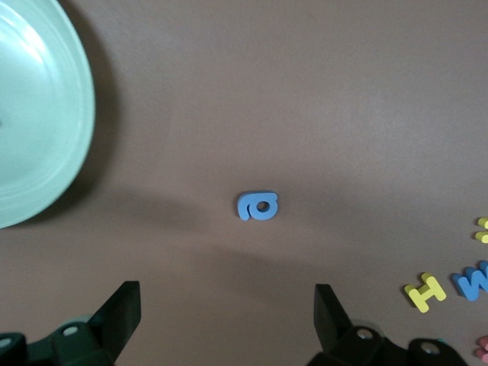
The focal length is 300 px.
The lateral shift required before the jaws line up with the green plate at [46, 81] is 5 in left.
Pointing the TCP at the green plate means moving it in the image up.
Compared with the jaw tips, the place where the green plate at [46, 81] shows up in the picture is higher.
